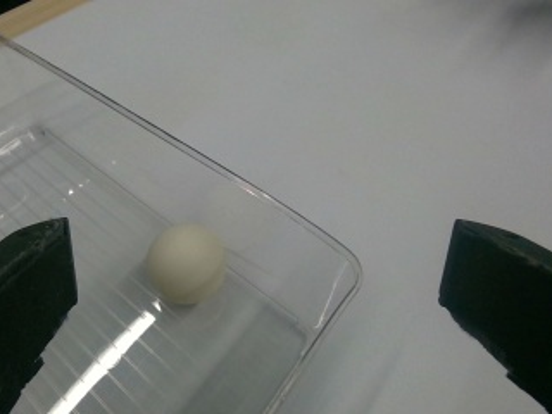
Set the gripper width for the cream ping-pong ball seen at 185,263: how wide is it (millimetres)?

38 millimetres

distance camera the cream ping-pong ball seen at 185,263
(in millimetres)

179 millimetres

